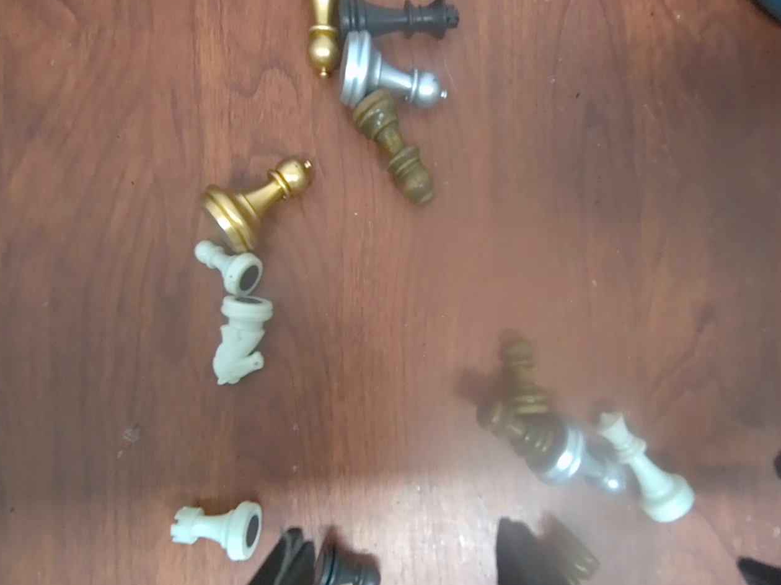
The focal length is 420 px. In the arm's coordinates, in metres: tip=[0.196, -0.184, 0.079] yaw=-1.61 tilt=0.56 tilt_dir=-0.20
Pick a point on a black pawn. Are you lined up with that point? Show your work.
Black pawn: at (345, 572)
Spot straight below the gripper: (395, 445)
Offset right in the image ≈ -0.018 m
Offset up in the image ≈ -0.040 m
Image right, in the arm's axes = (cos(yaw), sin(yaw)) = (cos(-1.61), sin(-1.61)) = (-0.039, -0.999)
Image up, in the arm's axes = (-sin(yaw), cos(yaw)) = (0.999, -0.039)
Move = offset right × image right + offset up × image up = -0.018 × (-0.039, -0.999) + (-0.040) × (0.999, -0.039) = (-0.039, 0.020) m
Goal = tip + move = (0.196, -0.184) + (-0.039, 0.020) = (0.157, -0.164) m
Distance to move = √((-0.039)² + 0.020²) = 0.044 m
Lined up (within 0.02 m)? 0.044 ≥ 0.02, so no
